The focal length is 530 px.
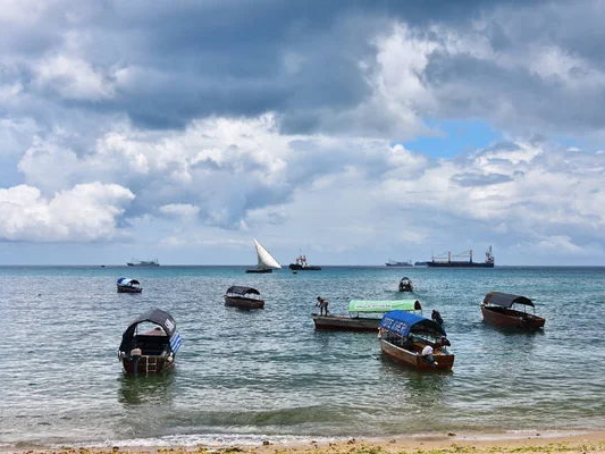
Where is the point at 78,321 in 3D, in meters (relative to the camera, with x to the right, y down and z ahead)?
(-25.04, 10.65, 60.01)

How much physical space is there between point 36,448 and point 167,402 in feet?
23.8

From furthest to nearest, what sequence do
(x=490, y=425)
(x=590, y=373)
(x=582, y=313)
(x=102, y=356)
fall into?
(x=582, y=313) > (x=102, y=356) > (x=590, y=373) > (x=490, y=425)

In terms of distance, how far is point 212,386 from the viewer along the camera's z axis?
2933cm

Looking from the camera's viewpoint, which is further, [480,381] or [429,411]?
[480,381]

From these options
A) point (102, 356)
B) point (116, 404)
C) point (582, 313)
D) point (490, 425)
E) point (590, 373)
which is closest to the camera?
point (490, 425)

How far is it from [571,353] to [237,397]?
2668 centimetres

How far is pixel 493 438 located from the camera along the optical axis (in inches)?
781

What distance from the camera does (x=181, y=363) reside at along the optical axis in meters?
35.6

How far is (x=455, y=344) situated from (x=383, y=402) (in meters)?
19.9

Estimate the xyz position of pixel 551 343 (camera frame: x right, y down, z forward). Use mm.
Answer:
(21187, 9938, 44532)

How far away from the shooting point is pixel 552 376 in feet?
103

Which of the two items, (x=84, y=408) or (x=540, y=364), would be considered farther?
(x=540, y=364)

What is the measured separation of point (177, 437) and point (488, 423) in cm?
1276

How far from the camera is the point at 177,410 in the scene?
81.4ft

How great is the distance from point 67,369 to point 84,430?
13.2 metres

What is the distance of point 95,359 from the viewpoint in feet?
122

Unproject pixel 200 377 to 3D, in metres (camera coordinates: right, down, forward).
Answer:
(-6.05, 8.94, 31.56)

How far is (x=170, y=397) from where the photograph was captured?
27.1 meters

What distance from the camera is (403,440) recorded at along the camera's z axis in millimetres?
19713

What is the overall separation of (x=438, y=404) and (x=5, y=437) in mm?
18692

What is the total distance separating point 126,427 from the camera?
2236 centimetres

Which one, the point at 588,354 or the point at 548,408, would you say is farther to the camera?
the point at 588,354
